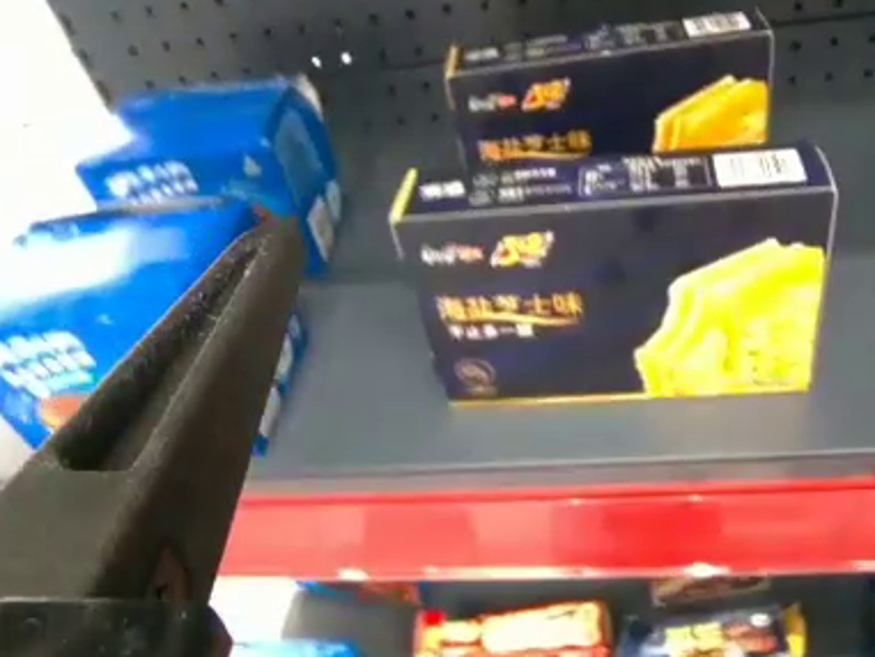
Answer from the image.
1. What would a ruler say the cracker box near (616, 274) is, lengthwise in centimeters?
16 centimeters.
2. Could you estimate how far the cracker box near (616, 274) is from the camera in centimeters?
29 centimeters.
